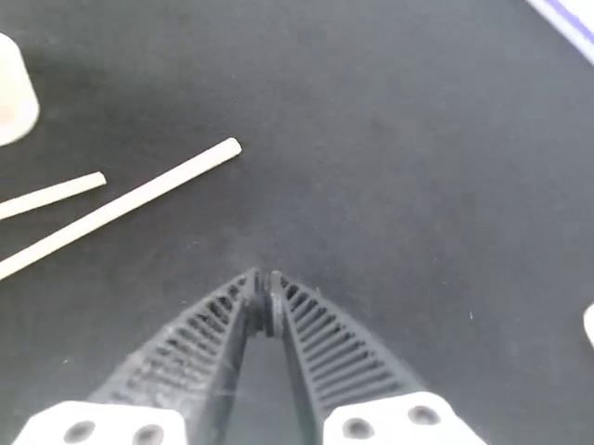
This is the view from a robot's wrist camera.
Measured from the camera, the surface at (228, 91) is 21cm away.
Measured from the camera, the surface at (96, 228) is 18cm away.
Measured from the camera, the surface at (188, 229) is 18cm away.
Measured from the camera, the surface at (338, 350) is 10cm away.
